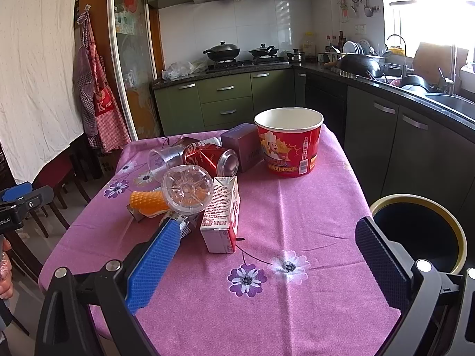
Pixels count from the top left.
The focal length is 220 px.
### teleop here, will the red paper bucket fit between the pads at 0.05 m open?
nope

### How far are the round bin seen at x=420, y=231 and the pink flowered table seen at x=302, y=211 from each other in metres?
0.303 m

### What depth would a depth sensor at the camera report for the tabletop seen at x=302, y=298 in metres?
0.207 m

